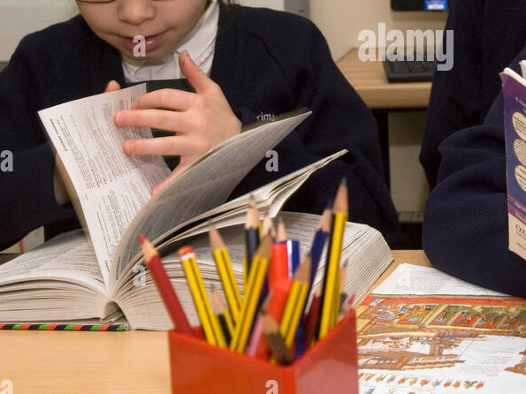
Q1. From the camera, how far is the open book at (131, 213)?
A1. Roughly 1.140 m.

Q2. How far back from the lens is the red pencil pot at (266, 389)?
A2. Around 0.788 m.

